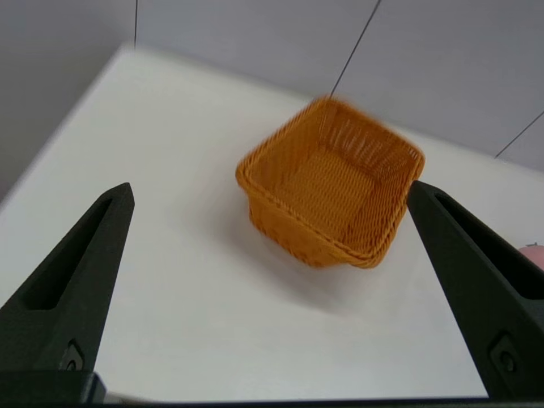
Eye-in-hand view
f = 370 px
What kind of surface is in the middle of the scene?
It is a plain, smooth white surface that looks like a tabletop.
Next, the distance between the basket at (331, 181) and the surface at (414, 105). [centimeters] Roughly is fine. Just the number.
29
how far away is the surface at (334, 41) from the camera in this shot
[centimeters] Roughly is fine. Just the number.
66
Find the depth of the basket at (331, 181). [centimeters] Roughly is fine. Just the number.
61
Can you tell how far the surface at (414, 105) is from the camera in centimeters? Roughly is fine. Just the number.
76
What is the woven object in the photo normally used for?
It is normally used for holding or carrying small items such as bread, fruit or household goods.
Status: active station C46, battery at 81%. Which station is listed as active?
Station C46.
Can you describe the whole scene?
An empty orange-brown woven basket sits on a white tabletop, with a grey background marked by thin dark lines behind it. Two dark gripper fingers reach in from the left and right sides. Part of a pinkish object is just visible at the right edge.
